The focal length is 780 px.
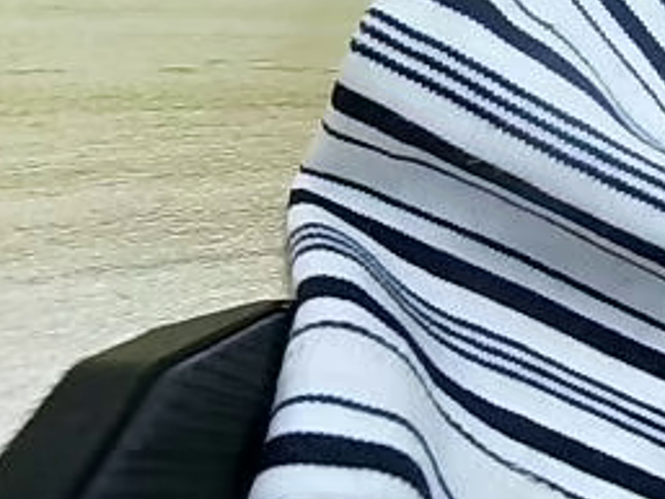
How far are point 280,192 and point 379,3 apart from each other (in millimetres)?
33

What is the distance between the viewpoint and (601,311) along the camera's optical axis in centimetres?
10.2

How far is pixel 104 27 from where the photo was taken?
0.13 metres

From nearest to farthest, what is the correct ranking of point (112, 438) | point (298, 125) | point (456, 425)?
1. point (112, 438)
2. point (456, 425)
3. point (298, 125)

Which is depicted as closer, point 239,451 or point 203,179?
point 239,451

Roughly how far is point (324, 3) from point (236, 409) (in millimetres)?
77

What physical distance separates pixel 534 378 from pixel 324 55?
0.209 feet

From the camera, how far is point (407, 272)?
0.344 ft

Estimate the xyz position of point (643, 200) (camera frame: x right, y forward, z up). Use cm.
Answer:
(4.0, 9.6, 0.7)

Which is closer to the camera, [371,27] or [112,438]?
[112,438]

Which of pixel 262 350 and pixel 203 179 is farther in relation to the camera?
pixel 203 179

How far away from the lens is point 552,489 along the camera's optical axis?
9.3 cm

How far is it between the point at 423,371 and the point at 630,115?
0.05m

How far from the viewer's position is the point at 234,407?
0.272ft

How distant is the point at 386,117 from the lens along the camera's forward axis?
0.341ft

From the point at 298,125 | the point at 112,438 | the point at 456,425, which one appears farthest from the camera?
the point at 298,125

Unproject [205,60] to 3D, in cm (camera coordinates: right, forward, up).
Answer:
(-1.8, 12.8, 2.8)

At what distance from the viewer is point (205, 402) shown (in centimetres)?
7.8

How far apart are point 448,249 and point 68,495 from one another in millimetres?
56

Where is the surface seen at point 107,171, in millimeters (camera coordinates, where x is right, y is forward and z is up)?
(-29, 119, 10)

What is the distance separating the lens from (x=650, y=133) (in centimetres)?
10.7

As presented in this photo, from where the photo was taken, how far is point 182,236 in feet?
0.38
